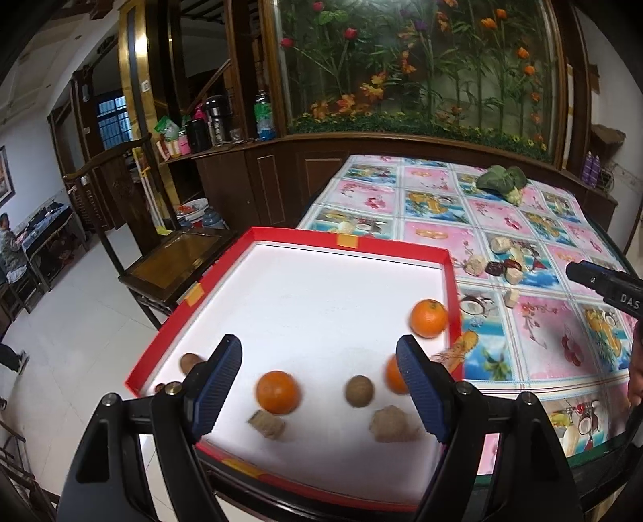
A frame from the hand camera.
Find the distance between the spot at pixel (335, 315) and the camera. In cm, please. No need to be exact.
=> 24 centimetres
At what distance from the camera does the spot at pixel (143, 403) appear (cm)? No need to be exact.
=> 6 centimetres
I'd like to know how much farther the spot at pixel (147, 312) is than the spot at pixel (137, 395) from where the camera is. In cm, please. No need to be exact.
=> 79 centimetres
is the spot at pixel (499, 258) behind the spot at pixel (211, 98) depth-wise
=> no
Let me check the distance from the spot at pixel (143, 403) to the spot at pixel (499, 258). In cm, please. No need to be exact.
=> 42 centimetres
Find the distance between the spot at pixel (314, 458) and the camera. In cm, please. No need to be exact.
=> 14 centimetres
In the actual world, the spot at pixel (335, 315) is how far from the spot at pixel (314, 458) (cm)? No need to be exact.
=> 14 centimetres
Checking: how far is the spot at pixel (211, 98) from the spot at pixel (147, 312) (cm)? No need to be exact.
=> 150 centimetres
